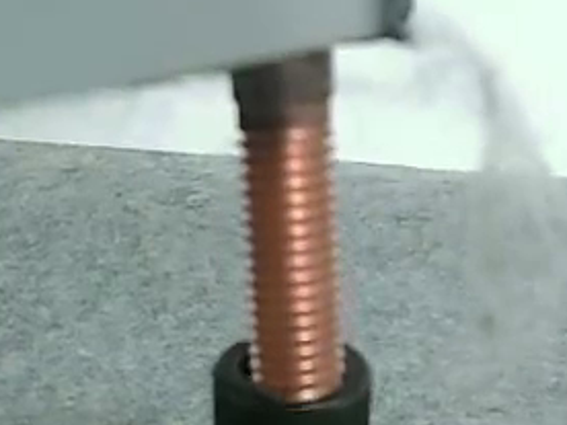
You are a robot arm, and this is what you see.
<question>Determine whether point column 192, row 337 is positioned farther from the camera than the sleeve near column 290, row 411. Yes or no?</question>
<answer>yes</answer>
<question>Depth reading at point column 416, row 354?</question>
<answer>~33.1 centimetres</answer>
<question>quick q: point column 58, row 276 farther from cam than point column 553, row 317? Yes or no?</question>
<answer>yes</answer>
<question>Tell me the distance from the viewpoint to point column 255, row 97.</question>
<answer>~9.2 centimetres</answer>
